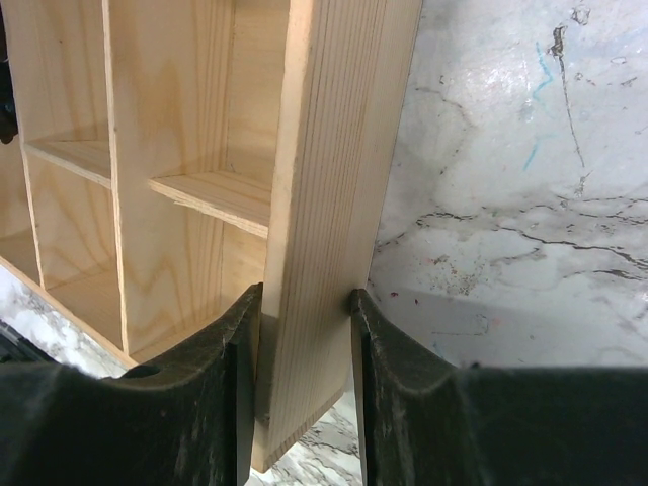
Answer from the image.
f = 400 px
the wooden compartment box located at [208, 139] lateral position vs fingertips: left 1.7 inches
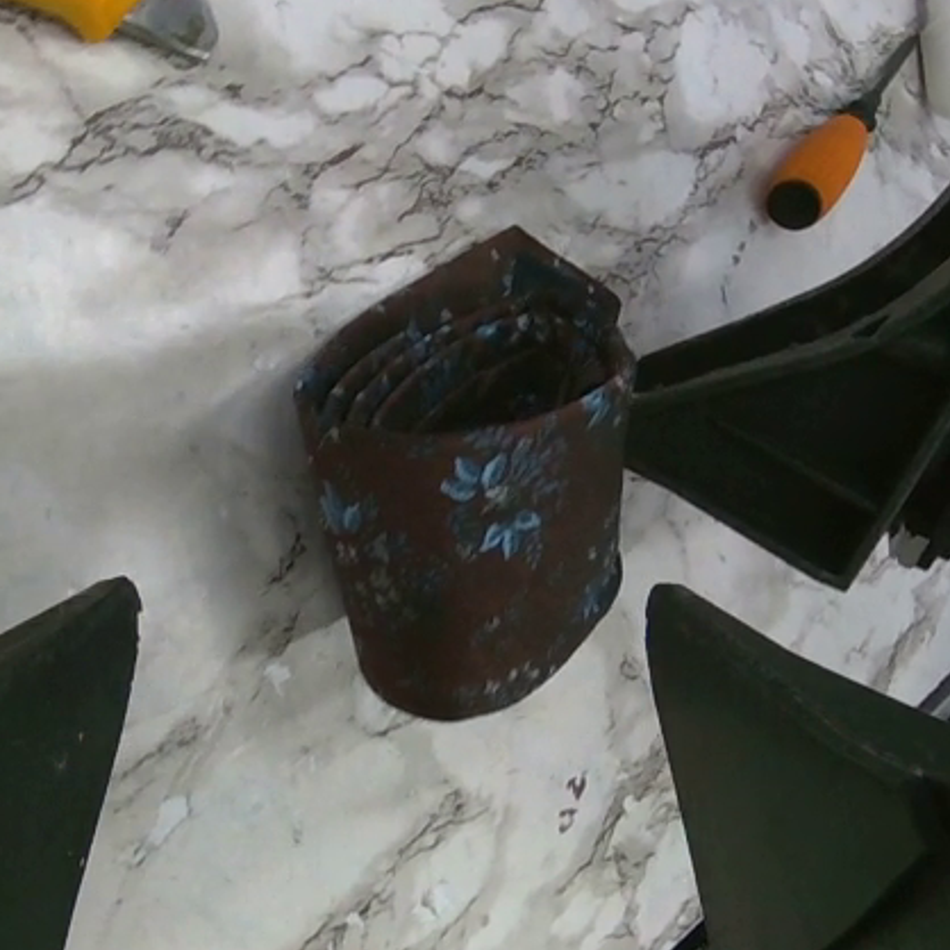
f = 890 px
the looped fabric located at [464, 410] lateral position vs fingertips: right 0.6 inches
